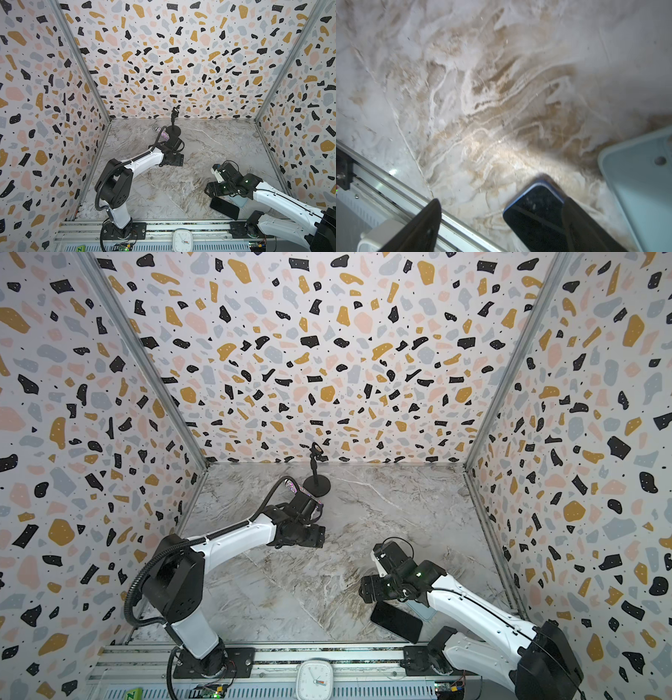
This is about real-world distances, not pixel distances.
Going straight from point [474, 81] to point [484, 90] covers 1.6 centimeters.
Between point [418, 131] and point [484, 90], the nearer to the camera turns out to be point [484, 90].
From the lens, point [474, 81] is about 17.0 centimeters away.
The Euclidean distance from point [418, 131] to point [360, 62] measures 16.2 centimeters.
